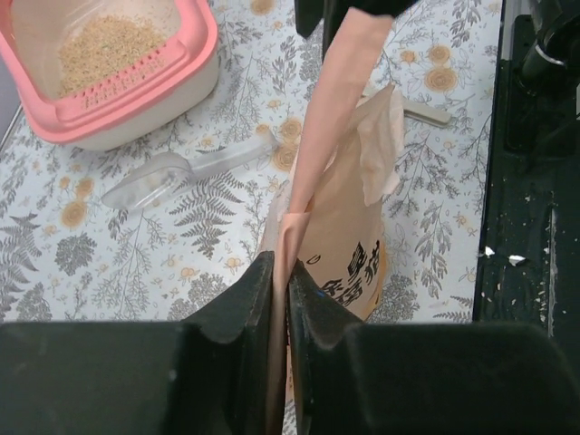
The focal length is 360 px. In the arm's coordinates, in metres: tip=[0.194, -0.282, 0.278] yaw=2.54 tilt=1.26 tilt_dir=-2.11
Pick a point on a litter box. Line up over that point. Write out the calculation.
Litter box: pixel (118, 109)
Going straight down, the gripper lands at: (327, 324)
Error right in the image: about -0.238 m
Error up in the image: about 0.248 m
Image right, in the arm's axes = (cos(yaw), sin(yaw)) = (cos(2.54), sin(2.54)) = (-0.824, 0.566)
Image up, in the arm's axes = (-sin(yaw), cos(yaw)) = (-0.566, -0.824)
Move = error right * image right + error up * image up = -0.238 * (-0.824, 0.566) + 0.248 * (-0.566, -0.824) = (0.056, -0.339) m
Goal = tip + move = (0.194, -0.282) + (0.056, -0.339) = (0.250, -0.621) m
Distance to move = sqrt(0.056^2 + (-0.339)^2) = 0.344 m
Lined up before moving (within 0.02 m)? 0.344 >= 0.02, so no
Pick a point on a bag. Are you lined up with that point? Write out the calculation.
Bag: pixel (341, 251)
Going straight down, the gripper lands at: (327, 324)
Error right in the image: about 0.024 m
Error up in the image: about 0.016 m
Image right, in the arm's axes = (cos(yaw), sin(yaw)) = (cos(2.54), sin(2.54)) = (-0.824, 0.566)
Image up, in the arm's axes = (-sin(yaw), cos(yaw)) = (-0.566, -0.824)
Move = error right * image right + error up * image up = 0.024 * (-0.824, 0.566) + 0.016 * (-0.566, -0.824) = (-0.029, 0.000) m
Goal = tip + move = (0.194, -0.282) + (-0.029, 0.000) = (0.165, -0.282) m
Distance to move = sqrt((-0.029)^2 + 0.000^2) = 0.029 m
Lined up (within 0.02 m)? 0.029 >= 0.02, so no
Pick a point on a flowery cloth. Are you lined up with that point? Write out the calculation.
Flowery cloth: pixel (82, 260)
Going straight down, the gripper lands at: (327, 324)
Error right in the image: about -0.322 m
Error up in the image: about 0.084 m
Image right, in the arm's axes = (cos(yaw), sin(yaw)) = (cos(2.54), sin(2.54)) = (-0.824, 0.566)
Image up, in the arm's axes = (-sin(yaw), cos(yaw)) = (-0.566, -0.824)
Move = error right * image right + error up * image up = -0.322 * (-0.824, 0.566) + 0.084 * (-0.566, -0.824) = (0.218, -0.251) m
Goal = tip + move = (0.194, -0.282) + (0.218, -0.251) = (0.412, -0.533) m
Distance to move = sqrt(0.218^2 + (-0.251)^2) = 0.332 m
Lined up (within 0.02 m)? 0.332 >= 0.02, so no
